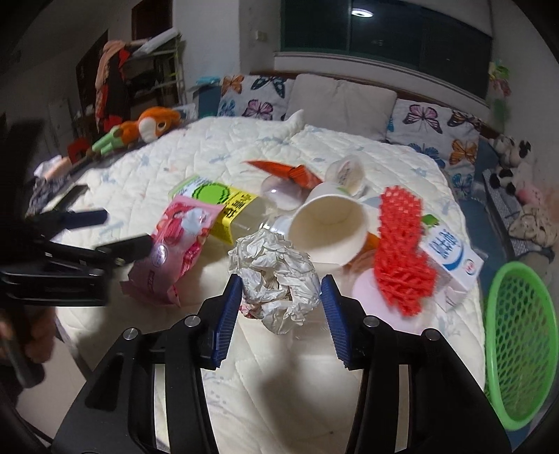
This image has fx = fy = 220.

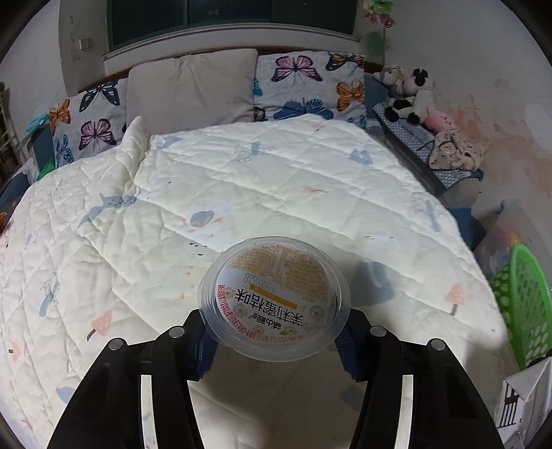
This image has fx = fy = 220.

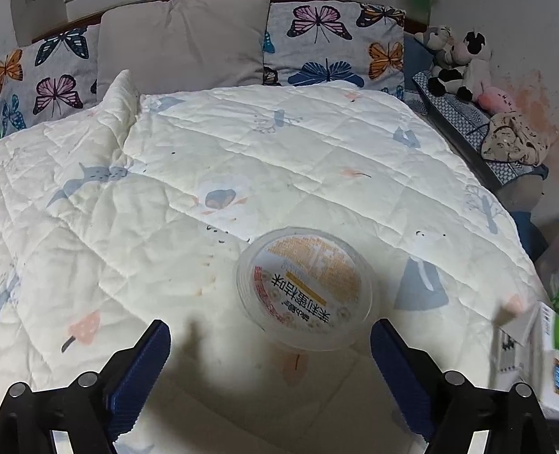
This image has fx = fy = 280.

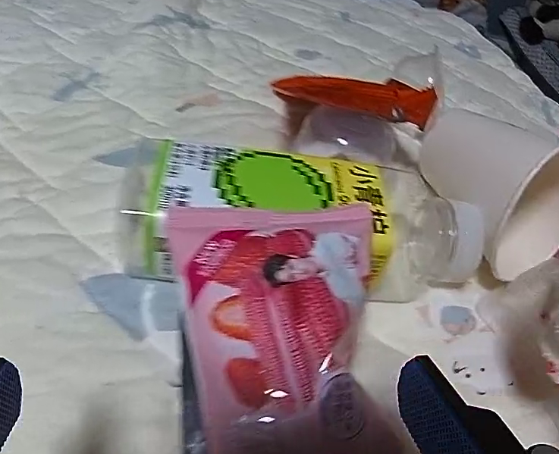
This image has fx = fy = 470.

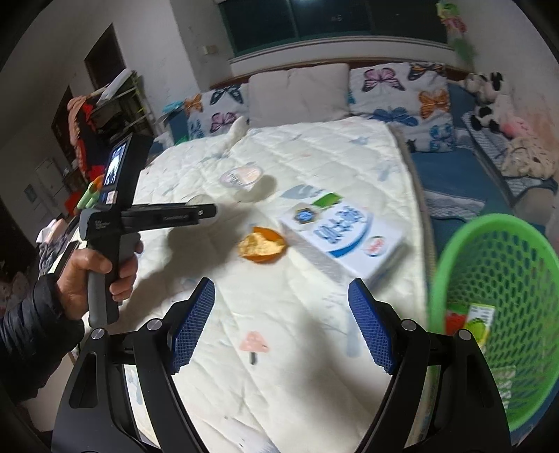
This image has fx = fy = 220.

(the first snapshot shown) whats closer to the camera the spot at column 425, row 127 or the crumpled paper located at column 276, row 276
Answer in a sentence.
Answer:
The crumpled paper located at column 276, row 276 is closer to the camera.
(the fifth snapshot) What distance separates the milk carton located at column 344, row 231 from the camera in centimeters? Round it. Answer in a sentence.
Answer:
I'd estimate 18 cm.
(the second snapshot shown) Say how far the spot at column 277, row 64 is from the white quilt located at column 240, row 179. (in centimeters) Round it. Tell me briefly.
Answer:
Around 81 cm.
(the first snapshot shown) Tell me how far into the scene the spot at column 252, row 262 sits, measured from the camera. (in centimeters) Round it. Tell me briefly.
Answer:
12 cm or so.
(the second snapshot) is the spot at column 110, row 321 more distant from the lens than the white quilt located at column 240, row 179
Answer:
No
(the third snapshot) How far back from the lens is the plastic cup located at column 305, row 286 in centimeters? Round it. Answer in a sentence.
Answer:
It's about 13 cm away.
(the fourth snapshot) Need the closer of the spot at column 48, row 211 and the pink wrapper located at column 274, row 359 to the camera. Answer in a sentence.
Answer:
The pink wrapper located at column 274, row 359 is closer to the camera.
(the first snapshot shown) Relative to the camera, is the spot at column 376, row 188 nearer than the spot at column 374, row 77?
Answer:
Yes
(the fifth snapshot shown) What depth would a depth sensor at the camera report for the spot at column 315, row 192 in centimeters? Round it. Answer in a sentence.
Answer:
It's roughly 30 cm from the lens.
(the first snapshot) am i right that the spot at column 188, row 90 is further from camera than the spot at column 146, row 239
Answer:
Yes
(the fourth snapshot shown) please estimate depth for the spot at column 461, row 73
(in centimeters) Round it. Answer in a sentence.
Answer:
It's 43 cm away.
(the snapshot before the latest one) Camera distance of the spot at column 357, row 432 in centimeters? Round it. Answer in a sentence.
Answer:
It's about 13 cm away.
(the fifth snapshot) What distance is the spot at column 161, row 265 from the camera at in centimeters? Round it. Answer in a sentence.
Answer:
Its depth is about 27 cm.
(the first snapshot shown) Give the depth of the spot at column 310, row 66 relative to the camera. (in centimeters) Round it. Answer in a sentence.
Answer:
The camera is 156 cm from the spot at column 310, row 66.
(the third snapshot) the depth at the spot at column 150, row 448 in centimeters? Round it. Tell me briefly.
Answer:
Maybe 9 cm.
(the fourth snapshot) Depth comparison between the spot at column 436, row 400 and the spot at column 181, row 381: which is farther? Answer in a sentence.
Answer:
It's the spot at column 181, row 381.
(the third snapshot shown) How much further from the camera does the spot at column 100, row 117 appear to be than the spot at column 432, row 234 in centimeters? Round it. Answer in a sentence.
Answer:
Depth difference is 4 cm.
